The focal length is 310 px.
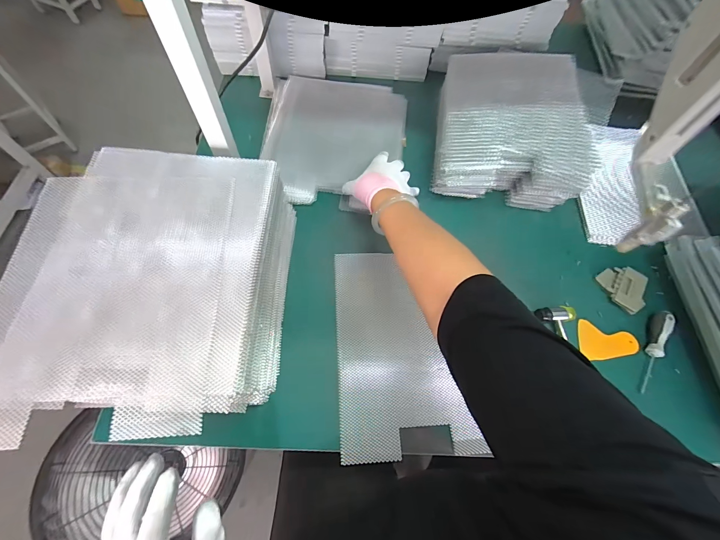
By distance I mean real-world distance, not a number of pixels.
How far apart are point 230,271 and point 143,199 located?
0.171 m

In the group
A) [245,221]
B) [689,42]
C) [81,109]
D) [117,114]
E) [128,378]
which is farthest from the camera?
[117,114]

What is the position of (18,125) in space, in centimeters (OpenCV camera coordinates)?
(-165.0, -69.7, 149.5)

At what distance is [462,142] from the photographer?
0.580 metres

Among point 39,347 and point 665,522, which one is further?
point 39,347

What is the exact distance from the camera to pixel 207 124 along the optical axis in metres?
0.450

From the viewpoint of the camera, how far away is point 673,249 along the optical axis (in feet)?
1.859

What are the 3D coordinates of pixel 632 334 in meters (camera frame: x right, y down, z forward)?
(0.477, 0.113, 0.543)

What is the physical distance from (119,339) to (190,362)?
8.8 centimetres

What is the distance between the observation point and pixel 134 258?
39.0 cm

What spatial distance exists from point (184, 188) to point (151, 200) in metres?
0.045

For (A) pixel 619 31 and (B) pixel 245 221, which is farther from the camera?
(A) pixel 619 31

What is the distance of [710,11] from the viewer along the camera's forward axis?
0.198 m

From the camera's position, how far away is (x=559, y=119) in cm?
57.8

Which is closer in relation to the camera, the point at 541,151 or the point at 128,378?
the point at 128,378

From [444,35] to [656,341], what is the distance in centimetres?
75.7

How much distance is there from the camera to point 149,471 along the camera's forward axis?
25.8 cm

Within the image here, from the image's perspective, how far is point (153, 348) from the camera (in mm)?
346

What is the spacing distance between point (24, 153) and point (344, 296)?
166.1cm

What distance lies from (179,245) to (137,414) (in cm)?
20.1

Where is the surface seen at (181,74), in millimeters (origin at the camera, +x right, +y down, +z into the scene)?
(-226, -246, 390)

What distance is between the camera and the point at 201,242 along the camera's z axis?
40.6 centimetres

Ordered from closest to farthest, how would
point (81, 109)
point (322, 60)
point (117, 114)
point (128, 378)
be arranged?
point (128, 378) < point (322, 60) < point (81, 109) < point (117, 114)
